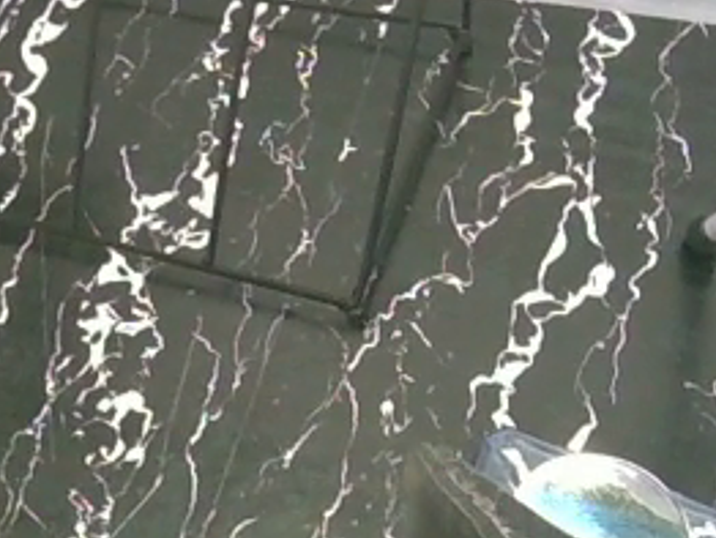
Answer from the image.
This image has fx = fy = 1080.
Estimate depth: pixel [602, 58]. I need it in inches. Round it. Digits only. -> 26
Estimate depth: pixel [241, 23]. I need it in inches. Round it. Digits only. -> 27
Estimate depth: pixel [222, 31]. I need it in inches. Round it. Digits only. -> 27
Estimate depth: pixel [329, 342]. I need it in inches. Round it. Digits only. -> 22
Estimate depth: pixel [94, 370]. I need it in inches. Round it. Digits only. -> 22
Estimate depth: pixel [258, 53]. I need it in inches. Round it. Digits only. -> 27
